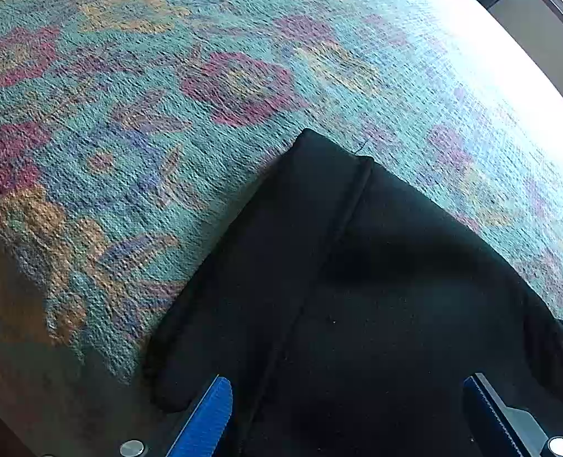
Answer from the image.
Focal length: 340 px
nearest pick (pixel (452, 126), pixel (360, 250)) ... pixel (360, 250)
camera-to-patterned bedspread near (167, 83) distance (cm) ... 18
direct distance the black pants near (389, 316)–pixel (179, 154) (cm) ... 13
